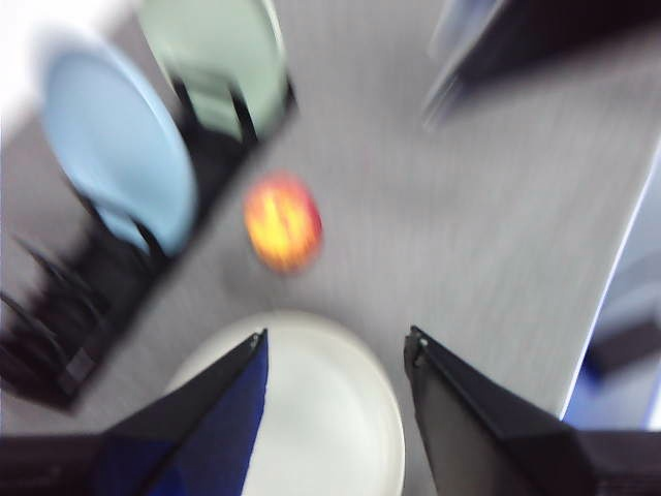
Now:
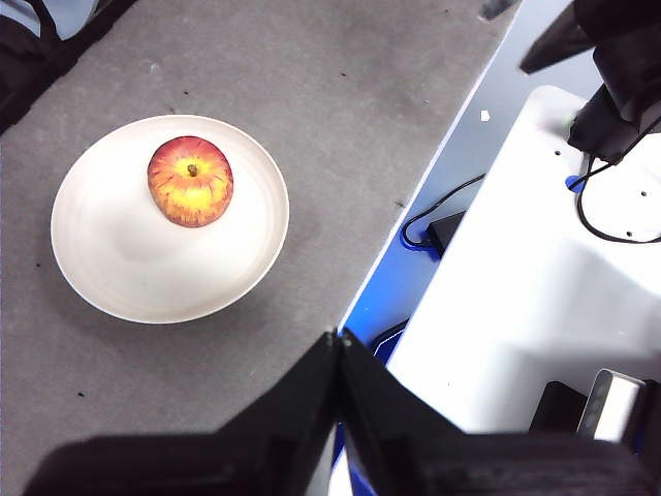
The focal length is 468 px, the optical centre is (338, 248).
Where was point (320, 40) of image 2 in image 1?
[422, 194]
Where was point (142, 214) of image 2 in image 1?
hidden
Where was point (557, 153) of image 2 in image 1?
out of view
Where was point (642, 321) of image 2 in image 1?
out of view
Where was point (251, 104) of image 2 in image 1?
[351, 281]
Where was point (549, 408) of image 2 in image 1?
out of view
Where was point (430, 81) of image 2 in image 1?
[565, 224]
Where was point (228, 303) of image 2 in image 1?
out of view
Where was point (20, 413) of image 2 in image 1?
out of view
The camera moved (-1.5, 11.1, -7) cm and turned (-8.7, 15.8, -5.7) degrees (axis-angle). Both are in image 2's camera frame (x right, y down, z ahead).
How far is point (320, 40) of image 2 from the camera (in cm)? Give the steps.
Same point in image 1: (422, 194)
Lens distortion: small
Corrected for the turn = (422, 194) rotated by (8.7, -15.8, 5.7) degrees = (301, 123)
Shift in y = 123 - 40 = 83 px
Pixels from centre = 123 - 248 = -125 px
Depth = (focal length * move down - pixels from centre * move ahead) / shift = (468 * 11.1 - (-125) * (-7)) / 83 = (5194.8 - 875) / 83 = 4319.8 / 83 = 52.0 cm
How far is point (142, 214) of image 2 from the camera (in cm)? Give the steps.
Same point in image 1: hidden, so can't triangulate
Estimated depth ≈ 43.5 cm
